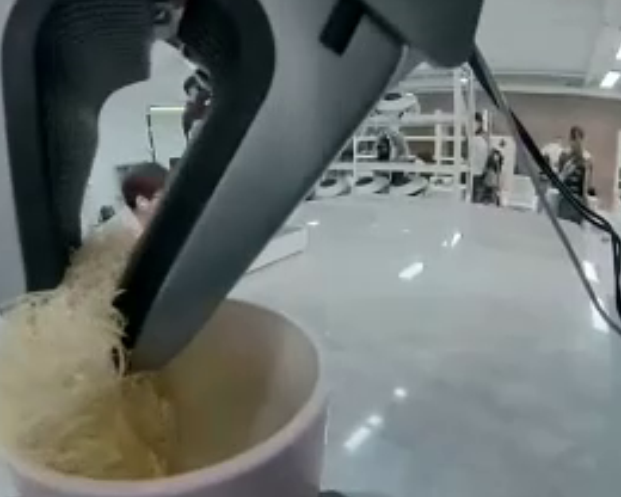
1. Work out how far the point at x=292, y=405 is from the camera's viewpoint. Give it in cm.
6.7
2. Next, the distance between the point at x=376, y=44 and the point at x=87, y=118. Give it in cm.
8.1
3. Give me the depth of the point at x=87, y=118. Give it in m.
0.094
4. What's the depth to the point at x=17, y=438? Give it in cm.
4.7
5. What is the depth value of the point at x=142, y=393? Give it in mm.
69
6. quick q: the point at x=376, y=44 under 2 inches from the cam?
no
